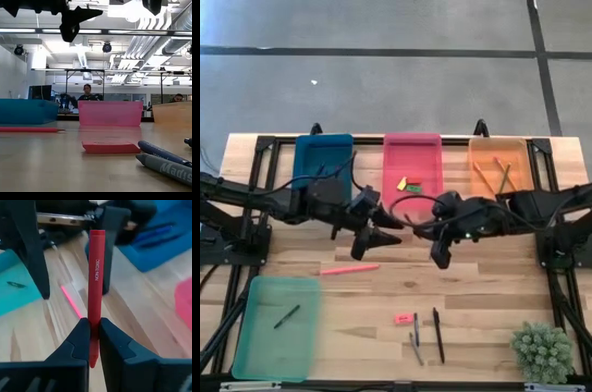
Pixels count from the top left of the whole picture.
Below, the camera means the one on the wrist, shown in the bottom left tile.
estimated depth of the red crayon seen at (96,280) (inches)	3.6
the surface at (165,377) observed depth (inches)	1.5
farthest of the surface at (59,216) and the surface at (88,298)	surface at (59,216)
camera range to the surface at (94,213) (inches)	7.0
the surface at (53,269) range from camera (inches)	20.4
the surface at (37,322) z-depth (inches)	16.6
